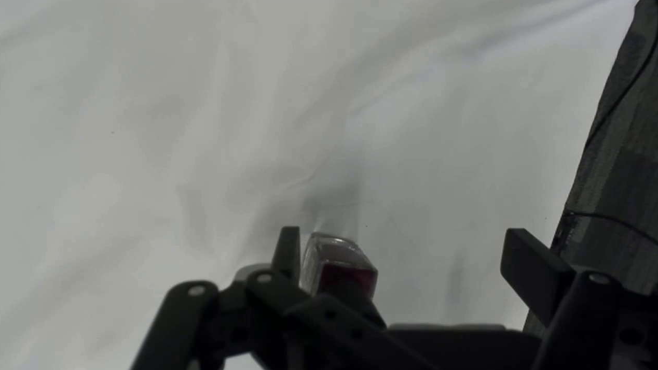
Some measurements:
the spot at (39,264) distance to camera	19 cm
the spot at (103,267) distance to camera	19 cm
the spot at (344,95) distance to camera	20 cm
